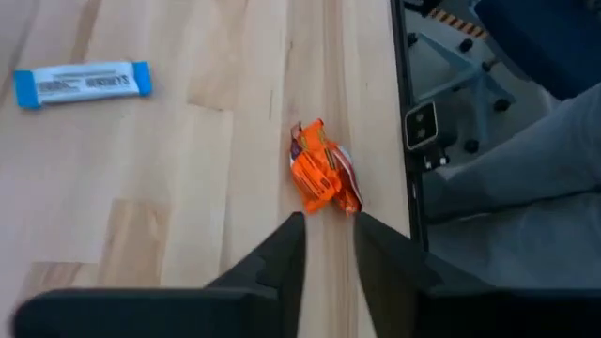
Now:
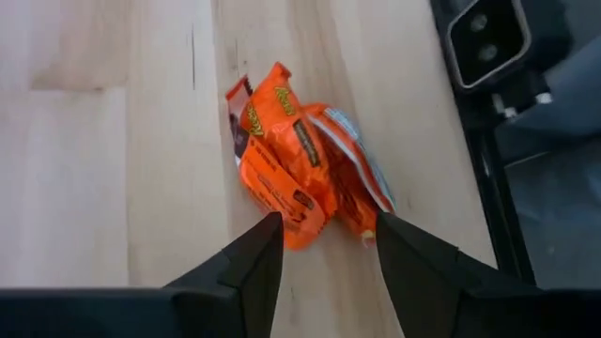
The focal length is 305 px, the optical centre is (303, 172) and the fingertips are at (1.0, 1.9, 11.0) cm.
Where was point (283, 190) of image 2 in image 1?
[315, 177]
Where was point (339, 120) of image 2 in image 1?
[344, 152]
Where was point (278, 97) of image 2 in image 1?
[318, 134]
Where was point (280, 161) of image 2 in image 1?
[316, 164]
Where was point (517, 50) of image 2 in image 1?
[433, 134]
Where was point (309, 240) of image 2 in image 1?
[320, 207]
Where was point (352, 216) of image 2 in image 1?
[342, 198]
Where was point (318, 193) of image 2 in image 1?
[332, 181]
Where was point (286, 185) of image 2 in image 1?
[317, 175]
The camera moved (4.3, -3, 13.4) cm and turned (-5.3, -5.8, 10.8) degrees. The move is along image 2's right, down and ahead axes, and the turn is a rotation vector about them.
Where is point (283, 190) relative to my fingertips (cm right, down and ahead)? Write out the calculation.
Match in image 1: (315, 177)
Lens distortion: small
Corrected for the turn = (315, 177) rotated by (5.3, 5.8, -10.8) degrees = (344, 143)
Shift in x = 344 - 283 = 61 px
Pixels from centre = 344 - 303 = 41 px
Depth = (focal length × move right - pixels from centre × move ahead) / shift = (305 × 4.3 - 41 × 13.4) / 61 = (1311.5 - 549.4) / 61 = 762.1 / 61 = 12.5 cm
Right of the camera = (x - centre x) × depth / focal length = (283 - 303) × 12.5 / 305 = -0.8 cm
Down from the camera = (y - centre y) × depth / focal length = (190 - 172) × 12.5 / 305 = 0.7 cm
From the fingertips = (right, down, depth) - fingertips = (-0.8, 0.7, 12.5) - (1.0, 1.9, 11.0) = (-1.8, -1.2, 1.5) cm
Between the fingers? no
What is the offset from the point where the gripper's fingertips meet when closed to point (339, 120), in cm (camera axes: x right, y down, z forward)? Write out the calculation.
Match in image 1: (344, 152)
Lens distortion: small
Corrected for the turn = (344, 152) rotated by (5.3, 5.8, -10.8) degrees = (369, 112)
Shift in x = 369 - 339 = 30 px
Pixels from centre = 369 - 303 = 66 px
Depth = (focal length × move right - pixels from centre × move ahead) / shift = (305 × 4.3 - 66 × 13.4) / 30 = (1311.5 - 884.4) / 30 = 427.1 / 30 = 14.2 cm
Right of the camera = (x - centre x) × depth / focal length = (339 - 303) × 14.2 / 305 = 1.7 cm
Down from the camera = (y - centre y) × depth / focal length = (120 - 172) × 14.2 / 305 = -2.4 cm
From the fingertips = (right, down, depth) - fingertips = (1.7, -2.4, 14.2) - (1.0, 1.9, 11.0) = (0.7, -4.3, 3.2) cm
Between the fingers? no
